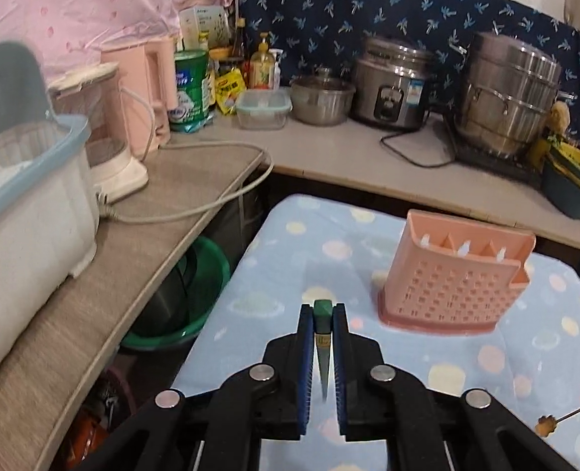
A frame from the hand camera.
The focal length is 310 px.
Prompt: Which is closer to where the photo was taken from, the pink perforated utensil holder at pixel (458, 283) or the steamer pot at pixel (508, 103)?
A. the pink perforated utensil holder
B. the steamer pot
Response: A

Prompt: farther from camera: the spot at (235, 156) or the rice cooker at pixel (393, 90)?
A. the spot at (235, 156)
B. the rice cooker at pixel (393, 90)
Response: B

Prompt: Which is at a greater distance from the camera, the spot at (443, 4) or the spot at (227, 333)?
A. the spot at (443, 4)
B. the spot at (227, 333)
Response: A

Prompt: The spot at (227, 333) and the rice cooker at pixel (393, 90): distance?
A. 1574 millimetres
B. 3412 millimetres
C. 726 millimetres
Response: C

